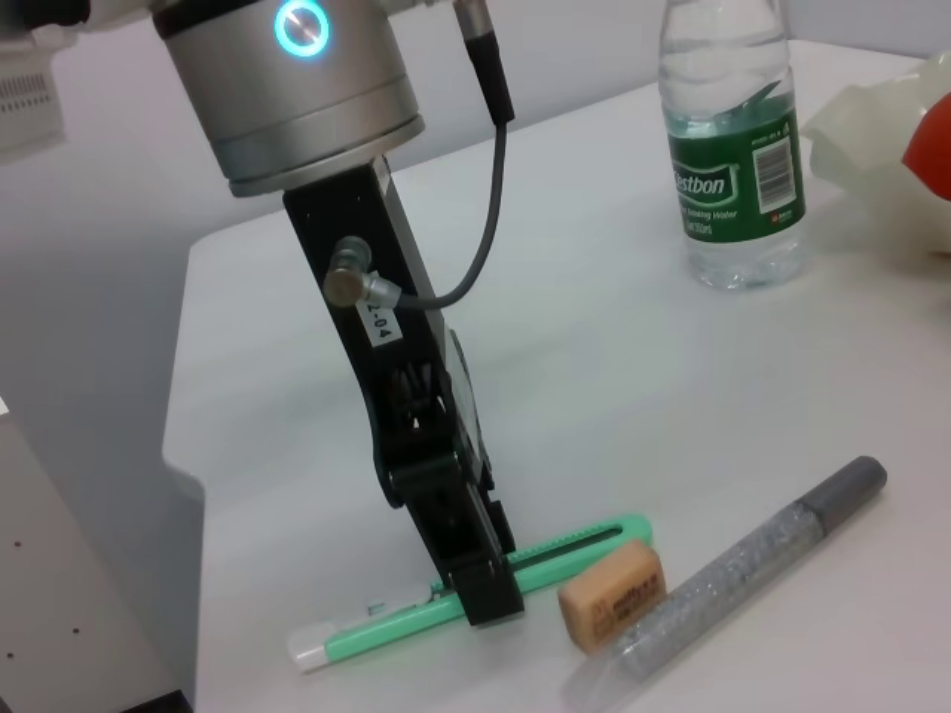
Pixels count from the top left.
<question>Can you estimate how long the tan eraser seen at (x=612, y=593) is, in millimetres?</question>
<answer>~34 millimetres</answer>
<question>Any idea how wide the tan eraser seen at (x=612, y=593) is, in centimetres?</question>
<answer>~2.1 centimetres</answer>
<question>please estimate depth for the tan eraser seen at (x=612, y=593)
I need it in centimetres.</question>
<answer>~26.8 centimetres</answer>
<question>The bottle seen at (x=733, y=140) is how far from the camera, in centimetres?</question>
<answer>~41.5 centimetres</answer>
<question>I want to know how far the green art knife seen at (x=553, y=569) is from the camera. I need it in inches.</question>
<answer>~12.0 inches</answer>
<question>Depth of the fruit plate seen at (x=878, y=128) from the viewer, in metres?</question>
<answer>~0.496 metres</answer>
